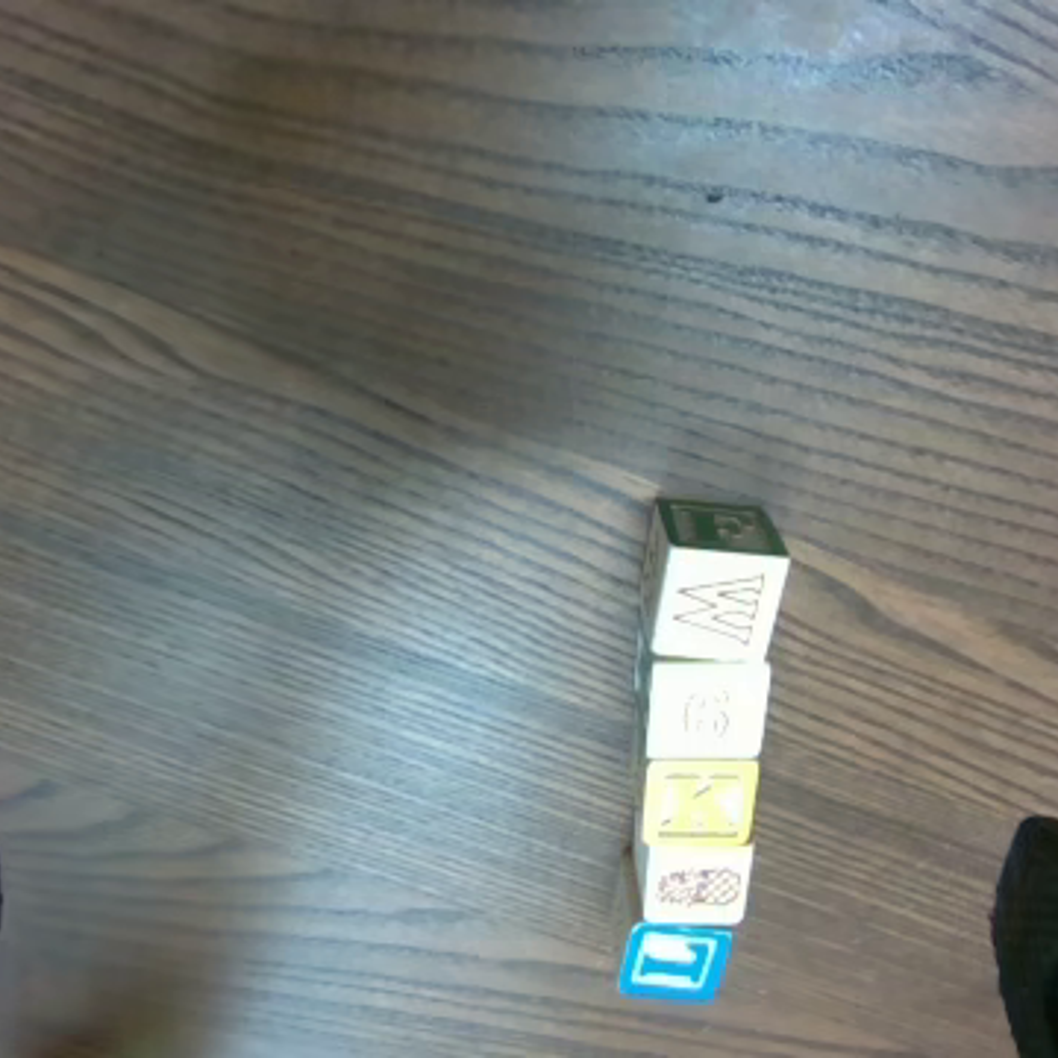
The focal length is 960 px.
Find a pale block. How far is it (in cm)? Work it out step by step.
Pixel: (718, 562)
Edges: (709, 660), (721, 507)
Size in the image = sqrt((721 - 709)^2 + (660 - 507)^2) = 153 px
Real size ≈ 4.0 cm
Depth = focal length * real size / size in the image = 960 * 4.0 / 153 = 25.1 cm
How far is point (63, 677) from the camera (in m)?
0.286
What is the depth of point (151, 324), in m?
0.239
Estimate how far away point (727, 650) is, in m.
0.240
